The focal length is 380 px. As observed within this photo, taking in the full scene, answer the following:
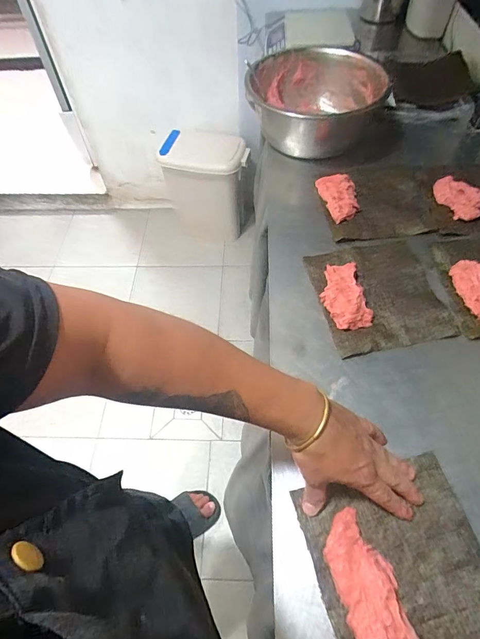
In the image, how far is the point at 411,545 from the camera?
1.398 feet

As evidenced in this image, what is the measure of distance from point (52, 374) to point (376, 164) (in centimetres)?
76.4

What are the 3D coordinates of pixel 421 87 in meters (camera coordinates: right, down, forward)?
(0.423, -0.540, 0.896)

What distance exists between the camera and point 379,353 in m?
0.557

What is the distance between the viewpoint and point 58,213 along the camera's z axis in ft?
6.205

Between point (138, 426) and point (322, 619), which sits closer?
point (322, 619)

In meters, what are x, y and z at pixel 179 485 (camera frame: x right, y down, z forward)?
(-0.198, 0.546, 1.261)

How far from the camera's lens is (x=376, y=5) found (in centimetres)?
120.5

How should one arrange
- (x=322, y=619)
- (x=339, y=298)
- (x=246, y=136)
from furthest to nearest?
(x=246, y=136), (x=339, y=298), (x=322, y=619)

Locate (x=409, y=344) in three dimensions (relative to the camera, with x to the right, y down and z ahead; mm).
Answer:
(249, 37, 566)

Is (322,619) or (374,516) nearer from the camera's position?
(322,619)

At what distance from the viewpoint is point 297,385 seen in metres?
0.390

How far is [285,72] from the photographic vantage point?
87.6 cm

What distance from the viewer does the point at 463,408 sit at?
52.1cm

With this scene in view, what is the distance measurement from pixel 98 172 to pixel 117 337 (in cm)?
181.3

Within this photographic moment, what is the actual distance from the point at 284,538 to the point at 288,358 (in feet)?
0.762

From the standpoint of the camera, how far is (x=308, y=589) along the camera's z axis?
1.336 feet

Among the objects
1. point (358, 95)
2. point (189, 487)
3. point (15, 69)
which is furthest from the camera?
point (15, 69)

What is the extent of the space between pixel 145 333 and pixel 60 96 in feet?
5.964

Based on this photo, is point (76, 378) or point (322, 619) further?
point (322, 619)

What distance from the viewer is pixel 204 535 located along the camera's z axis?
114.0 cm

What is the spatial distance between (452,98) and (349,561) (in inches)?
37.45

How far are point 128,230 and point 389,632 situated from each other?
1.805m
